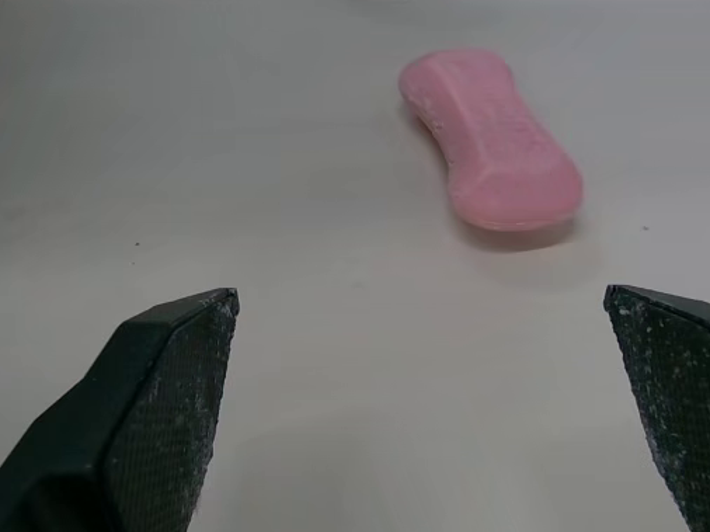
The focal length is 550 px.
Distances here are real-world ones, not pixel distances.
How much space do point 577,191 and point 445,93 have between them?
0.06 metres

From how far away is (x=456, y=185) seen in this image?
0.601ft

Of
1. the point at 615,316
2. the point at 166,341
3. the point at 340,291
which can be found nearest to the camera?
the point at 166,341

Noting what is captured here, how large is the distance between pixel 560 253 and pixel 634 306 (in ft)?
0.33

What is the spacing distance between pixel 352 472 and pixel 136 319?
6.3 cm

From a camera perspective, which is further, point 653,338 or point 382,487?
point 382,487

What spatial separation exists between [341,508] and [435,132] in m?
0.14

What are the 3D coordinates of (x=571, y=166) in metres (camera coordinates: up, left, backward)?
(0.035, -0.076, -0.188)

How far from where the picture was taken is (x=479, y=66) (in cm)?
21.7

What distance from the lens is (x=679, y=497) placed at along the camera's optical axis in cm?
7.9

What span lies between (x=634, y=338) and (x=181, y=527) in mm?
78

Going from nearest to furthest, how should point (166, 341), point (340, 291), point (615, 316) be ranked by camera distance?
1. point (166, 341)
2. point (615, 316)
3. point (340, 291)

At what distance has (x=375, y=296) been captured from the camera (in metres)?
0.17

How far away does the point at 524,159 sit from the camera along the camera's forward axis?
18.3cm

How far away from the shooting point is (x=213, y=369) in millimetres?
90

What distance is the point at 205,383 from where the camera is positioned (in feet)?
0.28

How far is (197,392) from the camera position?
0.08 meters

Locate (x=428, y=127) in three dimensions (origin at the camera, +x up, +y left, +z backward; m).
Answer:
(0.054, -0.028, -0.210)

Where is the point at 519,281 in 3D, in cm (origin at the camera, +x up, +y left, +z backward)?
(-0.5, -5.4, -17.9)

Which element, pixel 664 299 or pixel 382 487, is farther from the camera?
pixel 382 487

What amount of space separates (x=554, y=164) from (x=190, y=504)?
156 mm

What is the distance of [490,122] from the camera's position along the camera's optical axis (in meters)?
0.19

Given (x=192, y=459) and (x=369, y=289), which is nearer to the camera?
(x=192, y=459)
